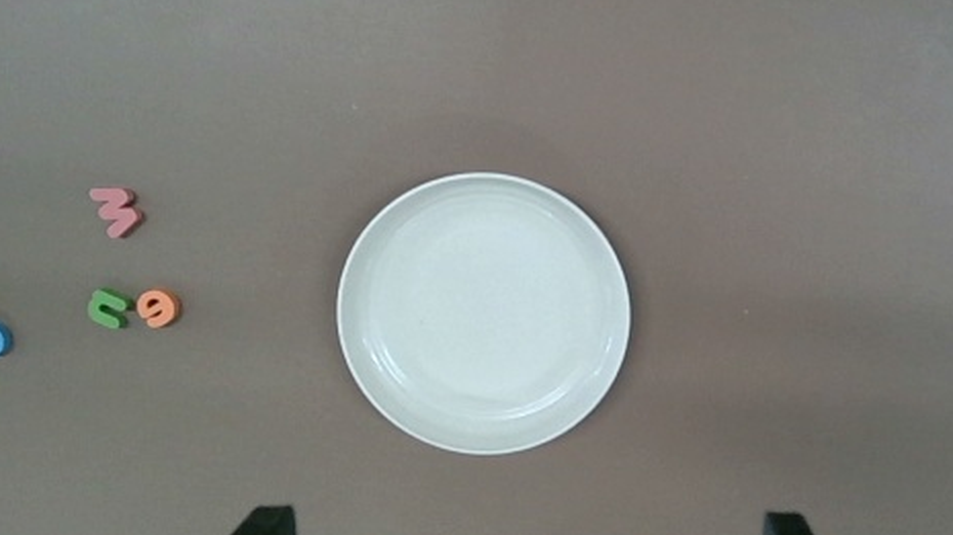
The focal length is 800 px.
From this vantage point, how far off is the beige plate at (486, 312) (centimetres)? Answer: 56.0 cm
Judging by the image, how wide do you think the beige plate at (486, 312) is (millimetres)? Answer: 201 mm
